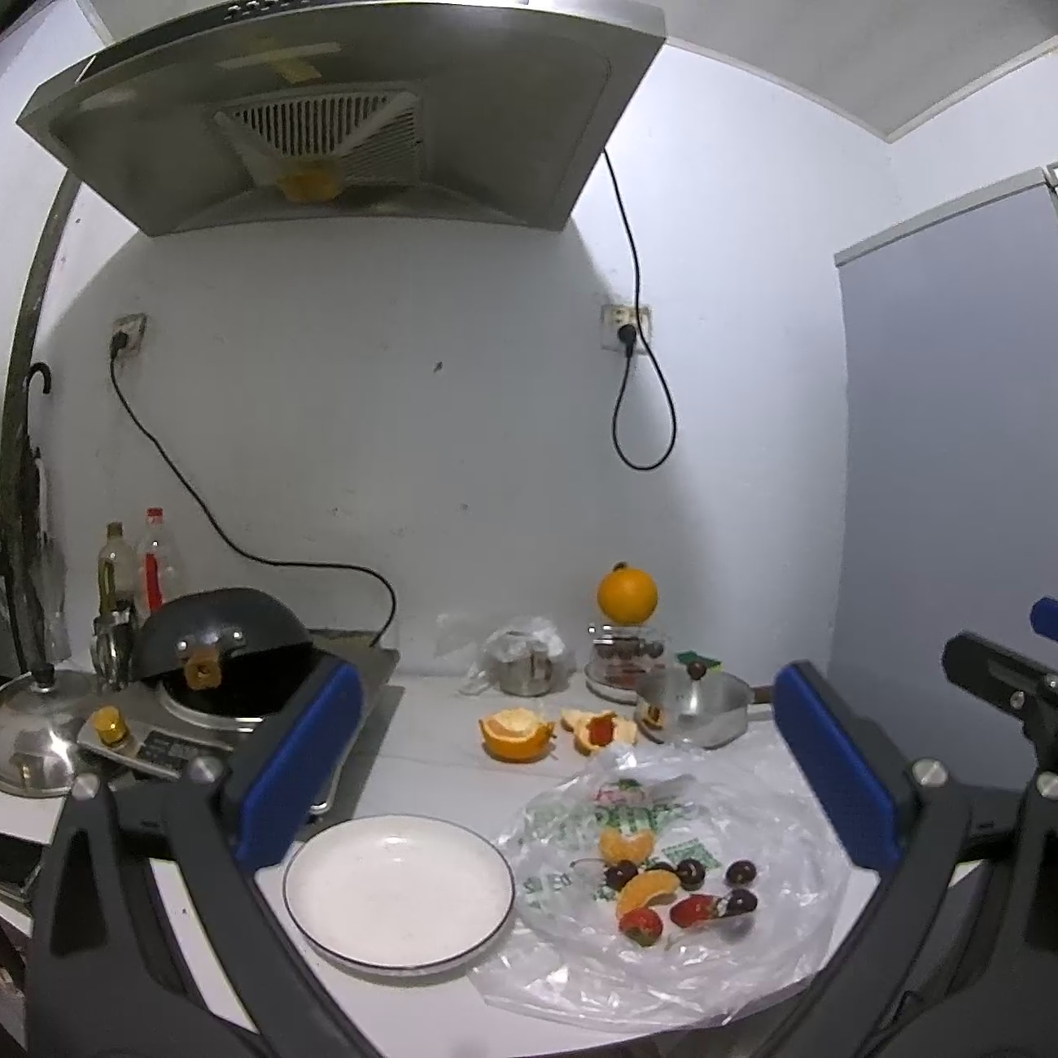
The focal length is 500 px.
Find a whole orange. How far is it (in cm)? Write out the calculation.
Pixel: (626, 597)
Edge pixels: (598, 585), (656, 608)
Apparent size = sqrt((656 - 598)^2 + (608 - 585)^2) = 62 px
Physical size: about 9.8 cm
Depth = focal length * physical size / apparent size = 500 * 9.8 / 62 = 79.0 cm
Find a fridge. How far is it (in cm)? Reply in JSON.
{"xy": [972, 448], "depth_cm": 50.4}
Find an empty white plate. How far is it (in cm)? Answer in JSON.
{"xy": [398, 892], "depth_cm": 31.2}
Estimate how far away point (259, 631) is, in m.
0.55
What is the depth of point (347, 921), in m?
0.27
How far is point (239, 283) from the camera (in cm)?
71.1
